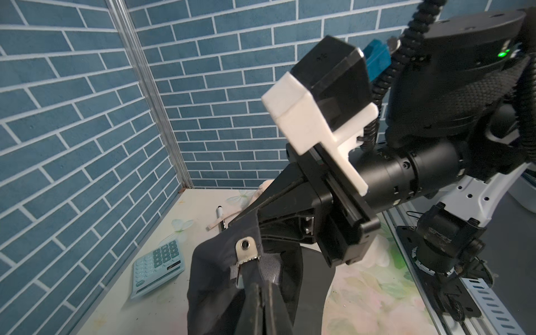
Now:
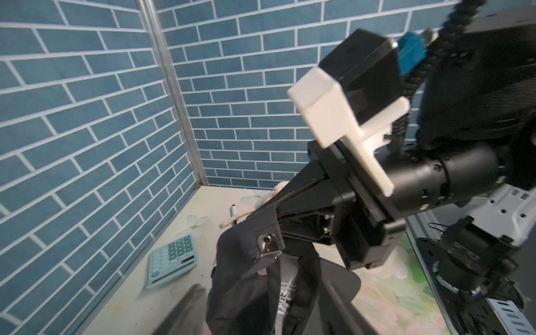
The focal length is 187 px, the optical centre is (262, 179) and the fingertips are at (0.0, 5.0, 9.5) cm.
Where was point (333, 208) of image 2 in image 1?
[313, 210]
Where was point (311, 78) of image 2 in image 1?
[284, 85]
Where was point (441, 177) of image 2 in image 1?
[410, 173]
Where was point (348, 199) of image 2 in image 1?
[326, 201]
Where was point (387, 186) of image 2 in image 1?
[362, 186]
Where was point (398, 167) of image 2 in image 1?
[372, 166]
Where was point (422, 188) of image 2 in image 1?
[394, 185]
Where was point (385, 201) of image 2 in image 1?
[360, 201]
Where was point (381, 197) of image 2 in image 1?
[356, 197]
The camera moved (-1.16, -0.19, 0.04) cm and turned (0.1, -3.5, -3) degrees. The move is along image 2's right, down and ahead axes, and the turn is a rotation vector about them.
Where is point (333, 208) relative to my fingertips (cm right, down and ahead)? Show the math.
Same point in image 1: (313, 210)
Lens distortion: small
With the camera's turn undone = (313, 210) rotated by (-0.1, 3.5, 3) degrees = (324, 214)
Disparity in x = 324 - 333 = -9 px, too small to triangulate
Depth by eye ~ 13.9 cm
Right of the camera ~ 5.3 cm
Down from the camera ~ 2.0 cm
From the fingertips = (right, down, depth) - fingertips = (5.3, 2.0, 13.9) - (0.0, 5.0, 9.5) = (5.3, -3.0, 4.4) cm
Is that point where the fingertips would close? no
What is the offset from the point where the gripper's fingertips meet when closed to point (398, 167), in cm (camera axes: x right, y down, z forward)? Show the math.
Same point in image 1: (372, 166)
Lens distortion: small
With the camera's turn undone = (372, 166) rotated by (-0.1, 3.5, 3) degrees = (389, 172)
Disparity in x = 389 - 398 = -9 px, too small to triangulate
Depth by eye ~ 14.3 cm
Right of the camera = (x - centre x) * depth / focal length = (398 - 262) * 14.3 / 187 = 10.4 cm
Down from the camera = (y - centre y) * depth / focal length = (167 - 179) * 14.3 / 187 = -0.9 cm
From the fingertips = (right, down, depth) - fingertips = (10.4, -0.9, 14.3) - (0.0, 5.0, 9.5) = (10.4, -5.9, 4.8) cm
Is that point where the fingertips would close? no
